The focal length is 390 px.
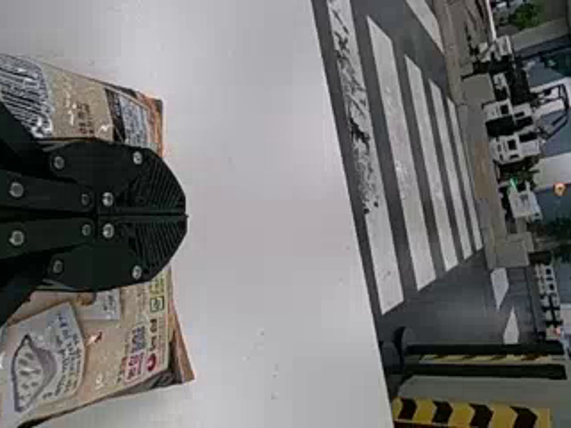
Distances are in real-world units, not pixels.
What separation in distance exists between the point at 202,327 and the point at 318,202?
0.207 metres

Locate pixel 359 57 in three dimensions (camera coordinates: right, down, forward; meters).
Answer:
(0.537, -1.130, 2.764)

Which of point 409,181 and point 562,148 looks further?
point 562,148

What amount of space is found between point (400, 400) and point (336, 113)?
170.1 centimetres

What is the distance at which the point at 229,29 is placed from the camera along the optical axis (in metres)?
0.362

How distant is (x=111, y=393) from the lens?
0.214 meters

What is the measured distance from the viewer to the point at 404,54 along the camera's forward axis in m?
3.838

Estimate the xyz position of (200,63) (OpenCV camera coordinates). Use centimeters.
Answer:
(-7.0, -12.5, 32.3)

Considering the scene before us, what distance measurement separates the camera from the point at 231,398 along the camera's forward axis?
0.932 ft

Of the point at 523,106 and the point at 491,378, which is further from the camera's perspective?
the point at 523,106

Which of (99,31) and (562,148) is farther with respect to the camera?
(562,148)

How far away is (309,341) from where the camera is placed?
14.68 inches

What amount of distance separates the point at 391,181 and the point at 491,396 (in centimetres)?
153.9

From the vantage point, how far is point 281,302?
349 millimetres

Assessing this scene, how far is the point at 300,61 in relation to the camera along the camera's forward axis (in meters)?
0.459

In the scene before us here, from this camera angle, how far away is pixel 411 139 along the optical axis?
3.494 meters

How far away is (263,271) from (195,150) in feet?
0.384

